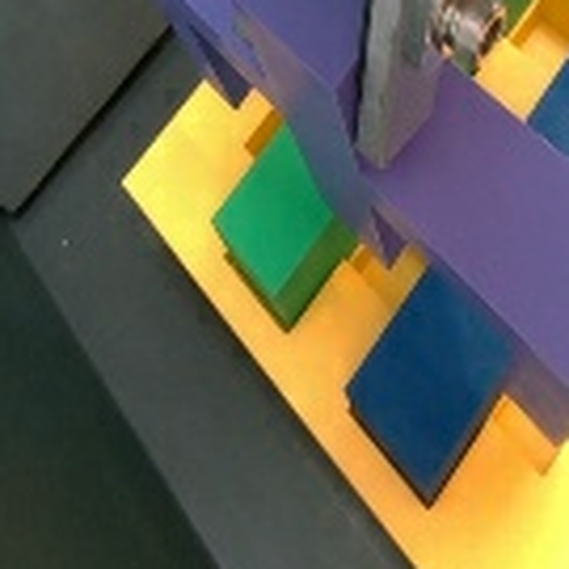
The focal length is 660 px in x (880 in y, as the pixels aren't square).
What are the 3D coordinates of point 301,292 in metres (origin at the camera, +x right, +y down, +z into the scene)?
(0.007, 0.002, 0.260)

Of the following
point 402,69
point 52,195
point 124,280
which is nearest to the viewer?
point 402,69

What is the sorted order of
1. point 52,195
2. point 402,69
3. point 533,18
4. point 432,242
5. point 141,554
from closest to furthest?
point 402,69 < point 432,242 < point 141,554 < point 533,18 < point 52,195

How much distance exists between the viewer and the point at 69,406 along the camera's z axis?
30.5 centimetres

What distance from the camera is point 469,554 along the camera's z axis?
23.2 centimetres

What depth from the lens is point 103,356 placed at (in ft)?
1.13

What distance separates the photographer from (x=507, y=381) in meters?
0.21

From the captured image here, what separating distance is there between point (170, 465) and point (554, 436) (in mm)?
180

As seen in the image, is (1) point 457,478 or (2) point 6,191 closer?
(1) point 457,478

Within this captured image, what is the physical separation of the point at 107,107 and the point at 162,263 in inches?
3.54

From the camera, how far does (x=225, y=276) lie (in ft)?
0.92

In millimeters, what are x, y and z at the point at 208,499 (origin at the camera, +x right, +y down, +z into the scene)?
(-35, 73, 312)

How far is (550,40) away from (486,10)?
0.22 metres

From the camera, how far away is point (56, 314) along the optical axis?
352 mm

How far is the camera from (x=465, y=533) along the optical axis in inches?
9.20

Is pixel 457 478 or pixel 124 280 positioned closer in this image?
pixel 457 478

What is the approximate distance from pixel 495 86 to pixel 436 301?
90 millimetres

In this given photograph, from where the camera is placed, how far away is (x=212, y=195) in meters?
0.29

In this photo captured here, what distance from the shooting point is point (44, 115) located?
1.209 feet

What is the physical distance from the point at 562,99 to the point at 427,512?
0.402 ft

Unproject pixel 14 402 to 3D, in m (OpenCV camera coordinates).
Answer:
(-0.111, 0.036, 0.277)

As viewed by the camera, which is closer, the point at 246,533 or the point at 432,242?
the point at 432,242

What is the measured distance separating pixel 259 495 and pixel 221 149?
119 millimetres
